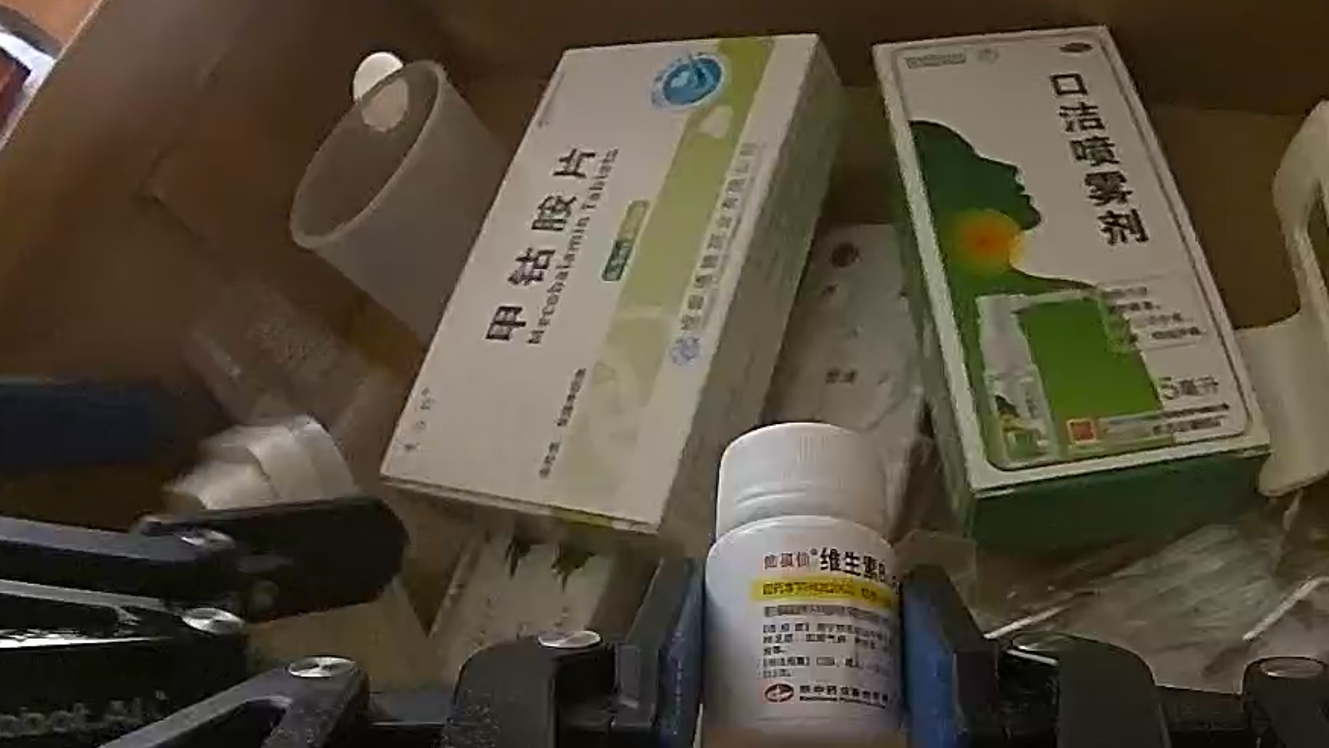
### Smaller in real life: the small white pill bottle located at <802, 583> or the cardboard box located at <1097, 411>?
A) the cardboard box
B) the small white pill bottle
B

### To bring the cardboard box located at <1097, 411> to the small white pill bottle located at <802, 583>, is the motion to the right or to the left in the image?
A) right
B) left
B

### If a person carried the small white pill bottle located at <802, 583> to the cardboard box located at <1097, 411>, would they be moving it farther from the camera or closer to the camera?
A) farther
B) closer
A

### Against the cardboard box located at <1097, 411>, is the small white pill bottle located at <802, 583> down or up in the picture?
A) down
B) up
A

